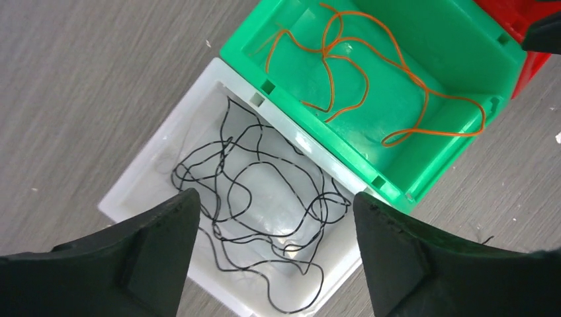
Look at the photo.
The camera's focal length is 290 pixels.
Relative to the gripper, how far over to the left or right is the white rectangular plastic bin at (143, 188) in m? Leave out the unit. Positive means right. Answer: -0.09
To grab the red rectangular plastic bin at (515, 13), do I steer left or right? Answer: right
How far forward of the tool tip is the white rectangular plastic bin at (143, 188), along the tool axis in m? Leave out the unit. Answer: 0.02
